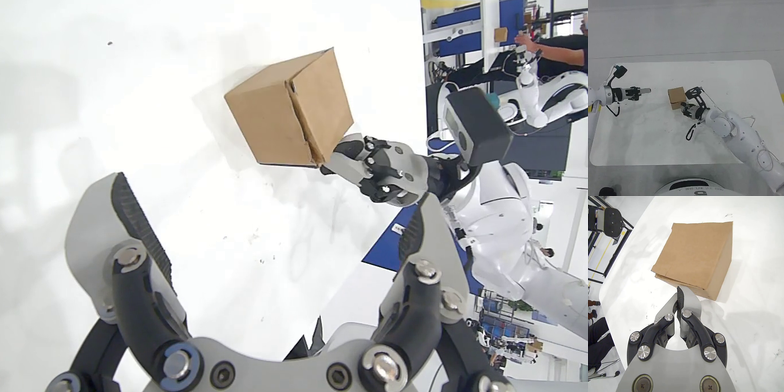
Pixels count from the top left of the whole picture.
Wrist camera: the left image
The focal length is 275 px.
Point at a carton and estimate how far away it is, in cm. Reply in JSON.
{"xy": [289, 117], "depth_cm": 23.3}
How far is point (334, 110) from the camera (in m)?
0.260
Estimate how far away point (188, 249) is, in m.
0.253
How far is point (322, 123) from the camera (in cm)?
24.4
